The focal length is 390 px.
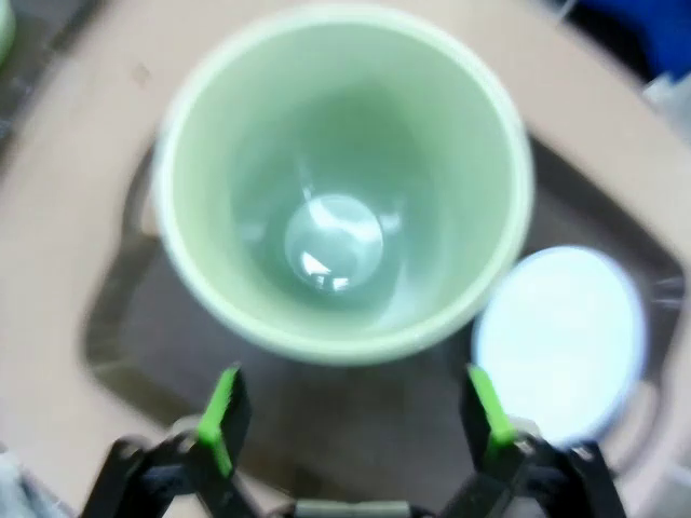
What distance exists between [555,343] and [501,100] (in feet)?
0.53

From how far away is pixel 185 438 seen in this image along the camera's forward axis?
94 millimetres

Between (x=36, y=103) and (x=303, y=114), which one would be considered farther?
(x=36, y=103)

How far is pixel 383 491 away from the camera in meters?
0.24

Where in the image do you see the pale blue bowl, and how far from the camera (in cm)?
(561,340), 20.1 cm

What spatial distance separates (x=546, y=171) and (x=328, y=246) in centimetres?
16.1

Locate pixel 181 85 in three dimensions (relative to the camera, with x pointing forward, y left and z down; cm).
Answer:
(25.1, 12.5, -13.5)

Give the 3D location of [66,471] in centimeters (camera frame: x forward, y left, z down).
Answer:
(22.9, 23.4, 16.8)

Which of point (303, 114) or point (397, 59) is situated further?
point (303, 114)

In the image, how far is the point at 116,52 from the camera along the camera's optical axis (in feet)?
0.82

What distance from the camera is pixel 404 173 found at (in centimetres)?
16.4

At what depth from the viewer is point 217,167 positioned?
110 mm

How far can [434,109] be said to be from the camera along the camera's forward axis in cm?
11.0

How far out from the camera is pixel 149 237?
234 mm

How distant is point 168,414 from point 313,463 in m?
0.10

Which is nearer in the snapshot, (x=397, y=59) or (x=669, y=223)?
(x=397, y=59)

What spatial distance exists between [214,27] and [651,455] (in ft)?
1.76

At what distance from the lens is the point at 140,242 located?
22.7 cm
